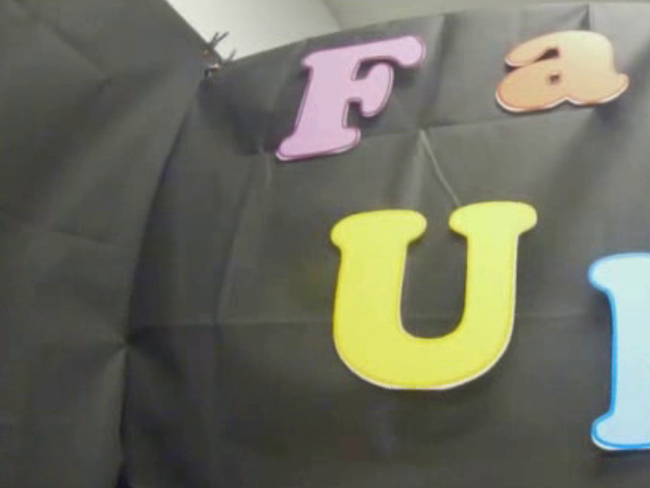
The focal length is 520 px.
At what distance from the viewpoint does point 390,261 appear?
0.880 meters

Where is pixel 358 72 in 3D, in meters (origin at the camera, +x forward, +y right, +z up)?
(1.226, 0.040, 0.482)

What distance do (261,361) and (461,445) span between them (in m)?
0.409

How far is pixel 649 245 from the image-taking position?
0.695 meters

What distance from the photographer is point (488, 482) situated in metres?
0.656

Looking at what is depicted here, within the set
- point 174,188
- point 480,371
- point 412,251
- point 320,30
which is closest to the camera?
point 480,371

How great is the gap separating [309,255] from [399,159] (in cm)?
26.8

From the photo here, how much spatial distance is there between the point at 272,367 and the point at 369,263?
0.896ft

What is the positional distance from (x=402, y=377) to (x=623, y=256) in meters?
0.421

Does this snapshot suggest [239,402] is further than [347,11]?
No

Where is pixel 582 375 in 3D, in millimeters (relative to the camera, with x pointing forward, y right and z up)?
(657, 378, -220)

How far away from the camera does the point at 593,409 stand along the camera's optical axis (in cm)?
62.7

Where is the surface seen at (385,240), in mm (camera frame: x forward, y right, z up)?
(904, 107, 5)

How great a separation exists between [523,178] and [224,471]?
0.816 m

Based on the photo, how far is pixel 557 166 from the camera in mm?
834

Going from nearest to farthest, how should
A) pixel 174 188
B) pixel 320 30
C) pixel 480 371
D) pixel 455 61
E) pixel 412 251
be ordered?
1. pixel 480 371
2. pixel 412 251
3. pixel 455 61
4. pixel 174 188
5. pixel 320 30

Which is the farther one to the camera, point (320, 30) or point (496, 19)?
point (320, 30)

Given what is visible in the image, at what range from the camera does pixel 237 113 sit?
1.318 m

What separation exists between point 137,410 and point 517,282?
85.6 centimetres

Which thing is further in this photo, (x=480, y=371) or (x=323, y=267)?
(x=323, y=267)

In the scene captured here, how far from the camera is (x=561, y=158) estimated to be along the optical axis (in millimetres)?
837

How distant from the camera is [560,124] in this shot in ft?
2.863

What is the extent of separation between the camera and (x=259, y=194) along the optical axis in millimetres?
1124
